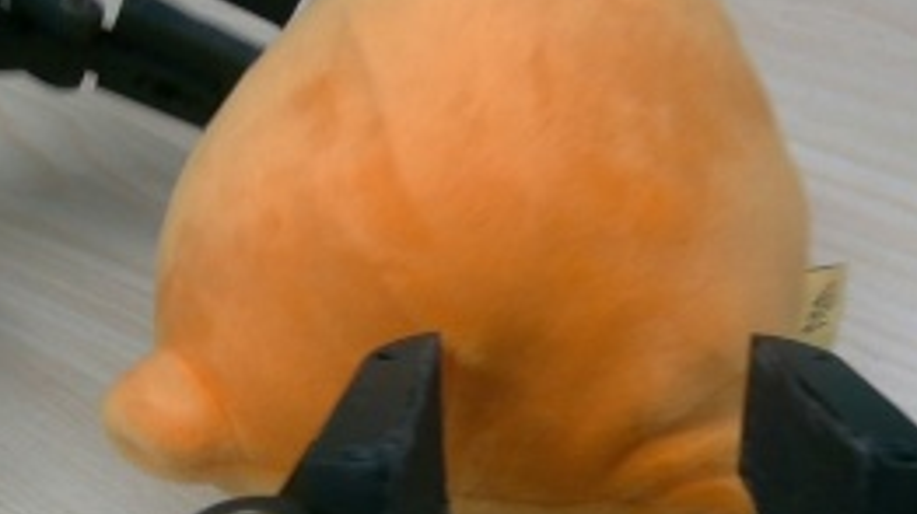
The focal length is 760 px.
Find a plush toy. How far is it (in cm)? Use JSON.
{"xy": [491, 208], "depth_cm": 11.6}
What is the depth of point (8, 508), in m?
0.193
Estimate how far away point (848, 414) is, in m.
0.078
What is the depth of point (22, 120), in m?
0.272
